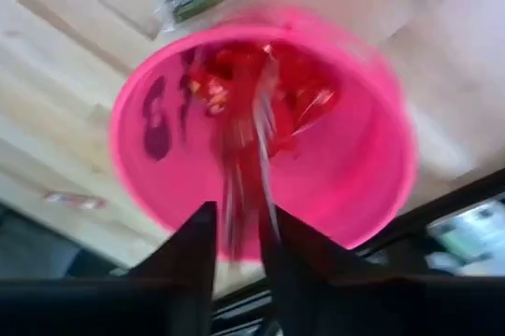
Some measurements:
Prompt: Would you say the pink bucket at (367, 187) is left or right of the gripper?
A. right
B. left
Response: A

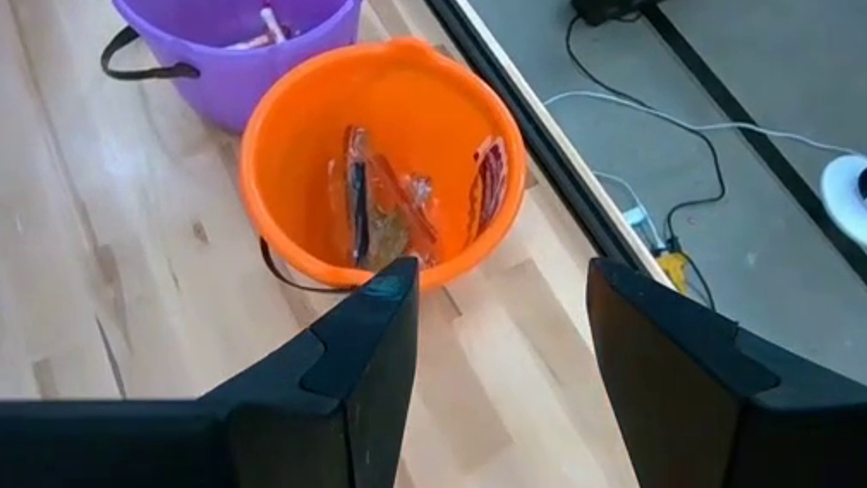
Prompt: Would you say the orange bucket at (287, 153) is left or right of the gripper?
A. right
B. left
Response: B

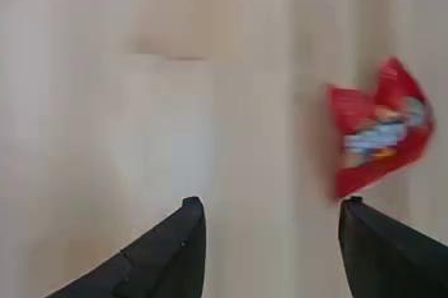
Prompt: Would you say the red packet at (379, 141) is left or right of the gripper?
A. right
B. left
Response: A

